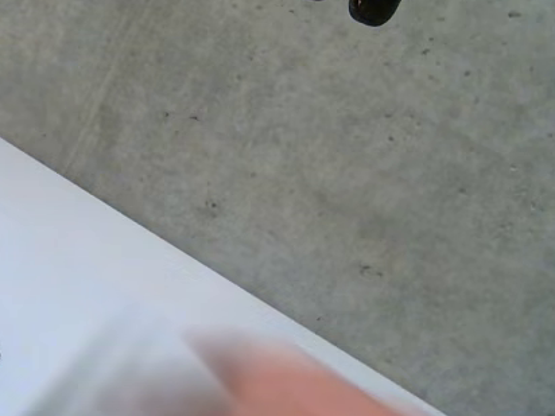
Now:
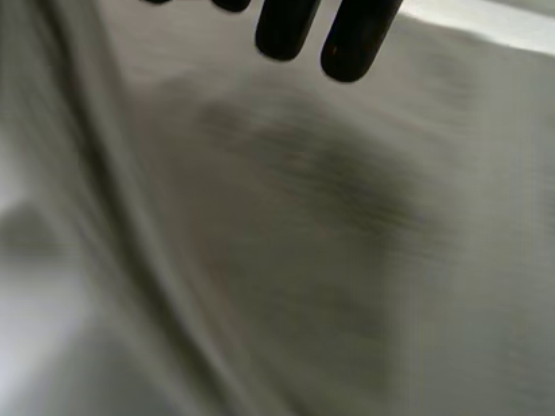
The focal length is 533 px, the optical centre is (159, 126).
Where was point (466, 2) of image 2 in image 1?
[154, 244]
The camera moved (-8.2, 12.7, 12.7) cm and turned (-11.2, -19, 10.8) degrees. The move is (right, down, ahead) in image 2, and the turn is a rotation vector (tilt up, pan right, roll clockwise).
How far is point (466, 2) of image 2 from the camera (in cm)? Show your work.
In image 1: (154, 244)
Lens distortion: small
With the camera's turn undone = (154, 244) rotated by (11.2, 19, -10.8) degrees = (348, 123)
Shift in y = 123 - 2 = 121 px
Pixels from centre = 123 - 126 = -3 px
Depth = (focal length * move down - pixels from centre * move ahead) / shift = (533 * 12.7 - (-3) * 12.7) / 121 = (6769.1 - (-38.1)) / 121 = 6807.2 / 121 = 56.3 cm
